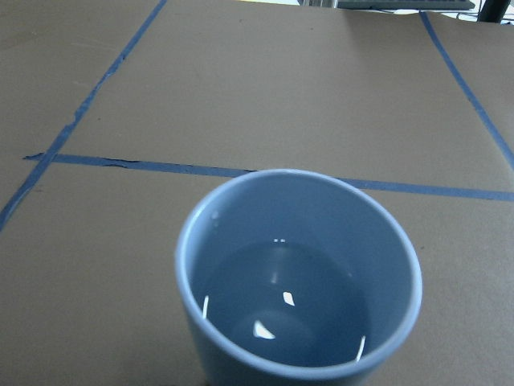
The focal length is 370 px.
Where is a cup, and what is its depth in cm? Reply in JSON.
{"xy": [299, 273], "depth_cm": 18.1}
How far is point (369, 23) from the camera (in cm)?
55.4
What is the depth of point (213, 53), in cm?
45.3
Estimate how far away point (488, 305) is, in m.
0.23
